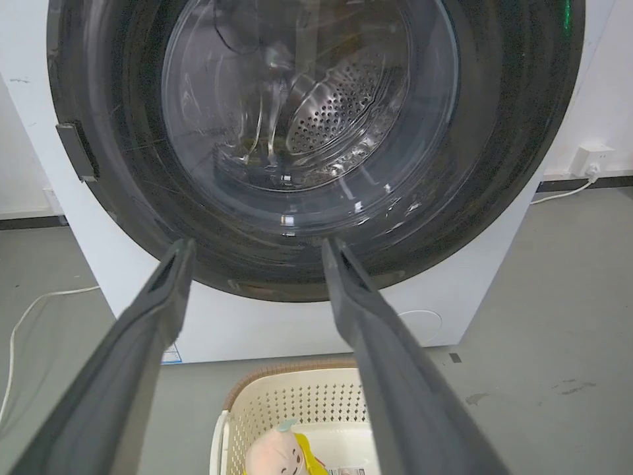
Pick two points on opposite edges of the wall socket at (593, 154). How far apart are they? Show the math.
Physical size ≈ 10.8 cm
Endpoints: (584, 176), (599, 143)
Apparent size = √((599 − 584)² + (176 − 143)²) = 36 px
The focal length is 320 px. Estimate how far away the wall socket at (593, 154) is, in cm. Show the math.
Depth = focal length × physical size / apparent size = 320 × 10.8 / 36 = 96.0 cm
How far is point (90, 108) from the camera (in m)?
0.303
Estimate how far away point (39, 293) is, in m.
0.809
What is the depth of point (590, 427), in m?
0.505
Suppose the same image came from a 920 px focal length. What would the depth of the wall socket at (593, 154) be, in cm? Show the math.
Depth = focal length × physical size / apparent size = 920 × 10.8 / 36 = 276.0 cm
